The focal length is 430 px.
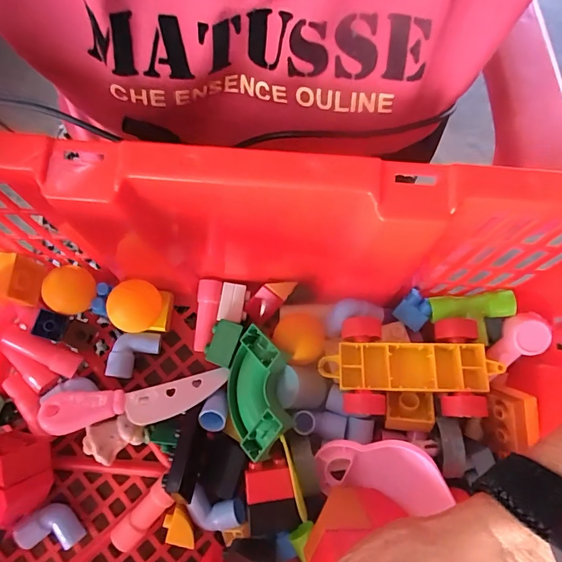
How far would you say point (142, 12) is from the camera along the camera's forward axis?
8.20 inches

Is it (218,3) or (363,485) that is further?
(363,485)

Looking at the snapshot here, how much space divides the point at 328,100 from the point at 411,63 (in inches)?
1.87

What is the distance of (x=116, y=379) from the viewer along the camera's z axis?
0.325 m

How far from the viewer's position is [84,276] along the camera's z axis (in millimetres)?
316

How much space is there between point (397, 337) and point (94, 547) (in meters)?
0.265

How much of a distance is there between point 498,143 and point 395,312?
17.4 centimetres

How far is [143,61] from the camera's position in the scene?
0.736 ft

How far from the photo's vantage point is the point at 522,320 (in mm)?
299

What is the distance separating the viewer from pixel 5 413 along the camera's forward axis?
0.309m

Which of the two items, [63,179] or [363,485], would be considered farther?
[363,485]

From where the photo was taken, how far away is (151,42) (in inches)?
8.59

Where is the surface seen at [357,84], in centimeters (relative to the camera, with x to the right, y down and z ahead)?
(4.1, -10.6, 23.1)

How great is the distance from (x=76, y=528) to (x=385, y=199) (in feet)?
0.995

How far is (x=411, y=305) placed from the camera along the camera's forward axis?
0.322m

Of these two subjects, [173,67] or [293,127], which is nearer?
[173,67]

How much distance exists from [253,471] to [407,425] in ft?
0.362

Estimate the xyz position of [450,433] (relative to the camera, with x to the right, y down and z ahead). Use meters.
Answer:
(0.109, 0.098, 0.276)

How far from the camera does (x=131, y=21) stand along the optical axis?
0.210 metres

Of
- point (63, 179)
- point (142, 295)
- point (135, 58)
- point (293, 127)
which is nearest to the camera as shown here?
point (63, 179)

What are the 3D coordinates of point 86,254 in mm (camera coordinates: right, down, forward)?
(-137, -18, 303)

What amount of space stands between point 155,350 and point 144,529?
121mm

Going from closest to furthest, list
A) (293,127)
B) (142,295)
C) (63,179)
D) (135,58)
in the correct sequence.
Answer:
(63,179), (135,58), (293,127), (142,295)
